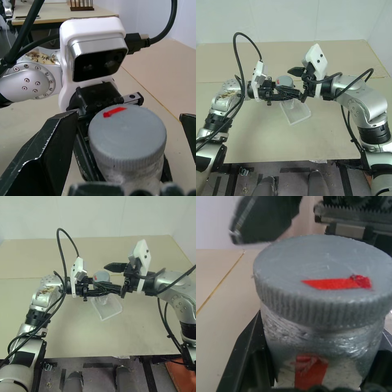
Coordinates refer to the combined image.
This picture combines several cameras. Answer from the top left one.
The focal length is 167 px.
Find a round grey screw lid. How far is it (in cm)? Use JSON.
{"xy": [127, 132], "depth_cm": 9.8}
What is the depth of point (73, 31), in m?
0.106
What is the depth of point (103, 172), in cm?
9.7
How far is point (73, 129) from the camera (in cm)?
8.9
